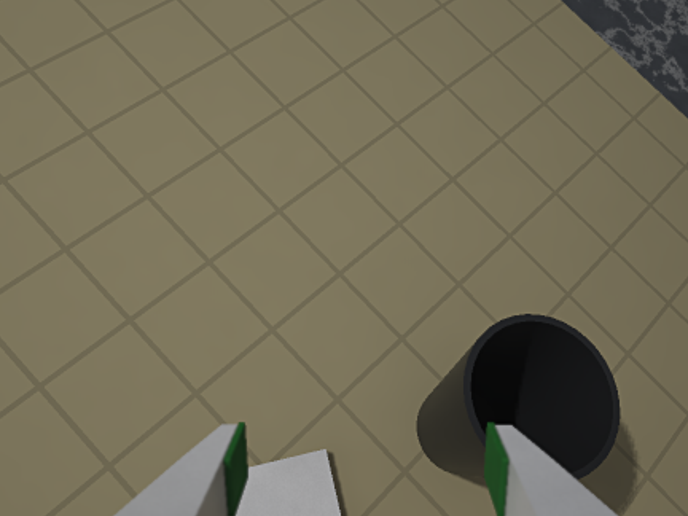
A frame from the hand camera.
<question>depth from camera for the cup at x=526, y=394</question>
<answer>~11.0 inches</answer>
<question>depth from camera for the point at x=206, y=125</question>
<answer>~13.8 inches</answer>
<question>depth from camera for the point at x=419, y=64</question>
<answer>~15.7 inches</answer>
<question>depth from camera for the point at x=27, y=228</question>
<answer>~12.0 inches</answer>
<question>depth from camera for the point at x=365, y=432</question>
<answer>~11.6 inches</answer>
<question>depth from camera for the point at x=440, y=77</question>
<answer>~15.7 inches</answer>
